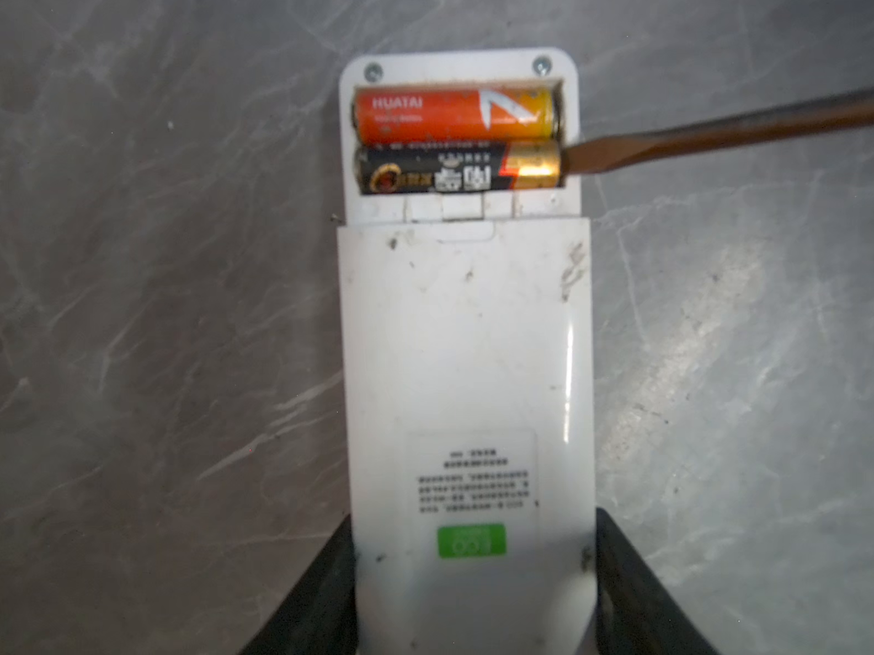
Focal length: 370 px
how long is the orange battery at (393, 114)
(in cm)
4.4 cm.
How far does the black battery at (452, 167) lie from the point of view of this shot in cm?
8.0 cm.
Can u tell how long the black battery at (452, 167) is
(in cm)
4.4 cm.
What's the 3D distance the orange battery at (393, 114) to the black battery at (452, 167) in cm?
1.6 cm.
